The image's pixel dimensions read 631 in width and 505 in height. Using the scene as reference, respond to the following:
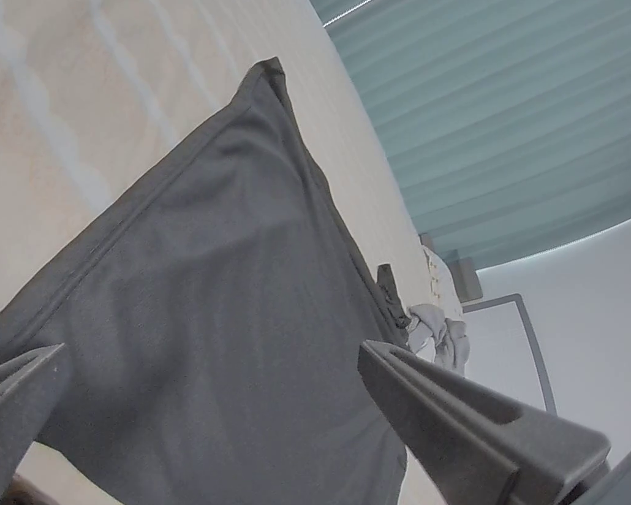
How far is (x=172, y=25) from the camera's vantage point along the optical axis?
20.2 cm

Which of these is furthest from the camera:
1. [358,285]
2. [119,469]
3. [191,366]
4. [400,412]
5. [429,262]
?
[429,262]

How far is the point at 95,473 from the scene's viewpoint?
10.6 cm

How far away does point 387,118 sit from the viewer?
165.0 centimetres

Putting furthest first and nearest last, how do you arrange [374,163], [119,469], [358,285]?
[374,163], [358,285], [119,469]

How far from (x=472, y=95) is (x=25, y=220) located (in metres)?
1.87

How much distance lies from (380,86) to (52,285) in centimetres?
175.4

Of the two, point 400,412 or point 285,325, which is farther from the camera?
point 285,325

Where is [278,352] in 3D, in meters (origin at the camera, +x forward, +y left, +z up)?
(0.251, 0.026, -0.079)

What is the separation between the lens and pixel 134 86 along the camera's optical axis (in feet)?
0.51

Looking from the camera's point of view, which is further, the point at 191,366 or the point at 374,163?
the point at 374,163

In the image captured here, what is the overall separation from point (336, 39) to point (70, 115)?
1688mm

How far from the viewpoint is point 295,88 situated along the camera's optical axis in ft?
1.49

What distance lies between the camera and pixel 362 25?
4.534 feet

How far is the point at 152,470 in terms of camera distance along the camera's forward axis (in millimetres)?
135

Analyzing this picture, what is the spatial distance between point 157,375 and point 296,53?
589mm

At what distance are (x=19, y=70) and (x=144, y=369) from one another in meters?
0.16

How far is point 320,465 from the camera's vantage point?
0.29m

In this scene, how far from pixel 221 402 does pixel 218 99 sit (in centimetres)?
23.6

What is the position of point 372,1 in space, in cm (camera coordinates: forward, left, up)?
(130.7, -36.3, 118.7)

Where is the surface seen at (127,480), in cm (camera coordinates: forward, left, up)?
(12.1, 7.9, -11.6)

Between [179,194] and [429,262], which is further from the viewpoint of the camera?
[429,262]

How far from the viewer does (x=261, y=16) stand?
0.42m
